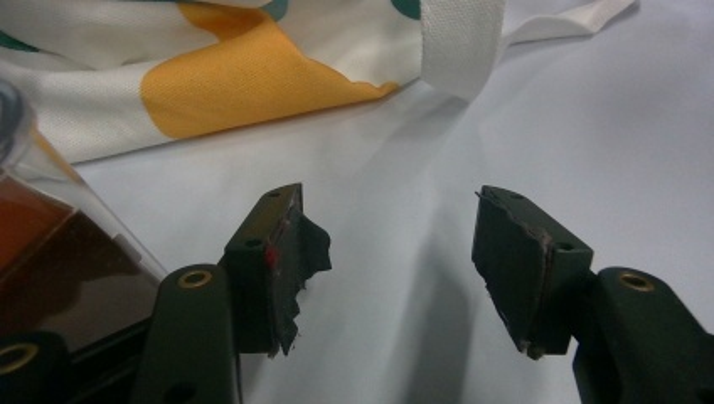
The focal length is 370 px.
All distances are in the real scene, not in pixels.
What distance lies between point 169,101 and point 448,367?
0.125 m

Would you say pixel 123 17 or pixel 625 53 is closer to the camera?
pixel 123 17

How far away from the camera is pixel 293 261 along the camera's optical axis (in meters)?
0.084

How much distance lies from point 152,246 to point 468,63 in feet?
0.400

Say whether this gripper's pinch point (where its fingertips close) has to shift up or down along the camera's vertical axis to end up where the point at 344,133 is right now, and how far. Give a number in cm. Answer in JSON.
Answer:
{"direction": "up", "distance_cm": 3.6}

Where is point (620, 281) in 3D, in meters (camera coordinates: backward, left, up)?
(-0.064, -0.047, -0.014)

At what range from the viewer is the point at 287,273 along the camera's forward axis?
78 millimetres

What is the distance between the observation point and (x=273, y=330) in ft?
0.229

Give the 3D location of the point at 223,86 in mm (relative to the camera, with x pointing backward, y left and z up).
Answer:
(-129, 47, 41)

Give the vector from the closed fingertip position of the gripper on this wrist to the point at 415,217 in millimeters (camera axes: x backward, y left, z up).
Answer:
(-18, -11, 2)

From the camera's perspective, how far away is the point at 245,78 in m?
0.129

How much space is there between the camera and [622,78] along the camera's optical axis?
0.184 meters

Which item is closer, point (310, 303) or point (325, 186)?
point (310, 303)

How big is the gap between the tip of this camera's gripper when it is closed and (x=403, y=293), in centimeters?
2.2

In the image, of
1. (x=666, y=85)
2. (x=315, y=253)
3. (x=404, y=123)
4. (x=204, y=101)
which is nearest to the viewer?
(x=315, y=253)

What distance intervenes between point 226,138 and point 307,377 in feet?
0.318

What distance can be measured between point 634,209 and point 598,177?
0.017 meters

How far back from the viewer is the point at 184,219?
127 mm

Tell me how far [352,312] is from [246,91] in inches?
3.36

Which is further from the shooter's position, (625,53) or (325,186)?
(625,53)

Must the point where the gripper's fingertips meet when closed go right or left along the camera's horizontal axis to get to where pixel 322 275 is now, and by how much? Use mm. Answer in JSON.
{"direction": "left", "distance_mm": 21}

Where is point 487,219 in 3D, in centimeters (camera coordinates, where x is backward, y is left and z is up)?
(-9.0, -3.2, -0.4)

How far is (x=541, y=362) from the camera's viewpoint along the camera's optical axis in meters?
0.105

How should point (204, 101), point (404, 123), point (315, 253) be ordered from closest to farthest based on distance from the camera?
point (315, 253) → point (204, 101) → point (404, 123)

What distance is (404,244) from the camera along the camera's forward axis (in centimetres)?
12.5

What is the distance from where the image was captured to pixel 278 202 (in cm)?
8.5

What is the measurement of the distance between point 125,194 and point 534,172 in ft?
0.513
